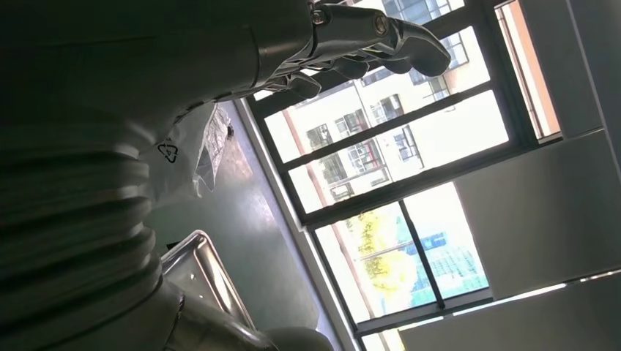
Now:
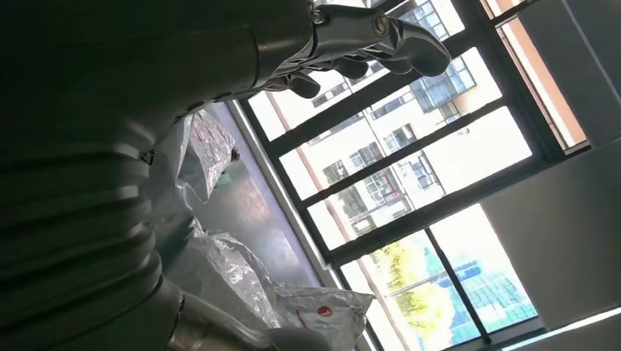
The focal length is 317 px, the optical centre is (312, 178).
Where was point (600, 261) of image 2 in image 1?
[550, 243]
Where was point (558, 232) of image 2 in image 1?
[519, 214]
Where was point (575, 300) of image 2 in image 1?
[523, 276]
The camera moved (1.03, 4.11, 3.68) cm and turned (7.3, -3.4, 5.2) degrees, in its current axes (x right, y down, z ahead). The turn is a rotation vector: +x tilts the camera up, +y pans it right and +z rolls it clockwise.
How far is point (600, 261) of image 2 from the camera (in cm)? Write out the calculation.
In image 1: (550, 243)
Lens distortion: small
Without the rotation = (550, 243) rotated by (-7.3, 3.4, -5.2) degrees = (597, 266)
Parallax in y = 266 - 261 = 5 px, too small to triangulate
Depth by eye ≈ 227.5 cm
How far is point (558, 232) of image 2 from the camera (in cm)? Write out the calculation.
In image 1: (519, 214)
Lens distortion: small
Without the rotation = (519, 214) rotated by (-7.3, 3.4, -5.2) degrees = (556, 237)
Parallax in y = 237 - 232 = 5 px, too small to triangulate
Depth by eye ≈ 234.0 cm
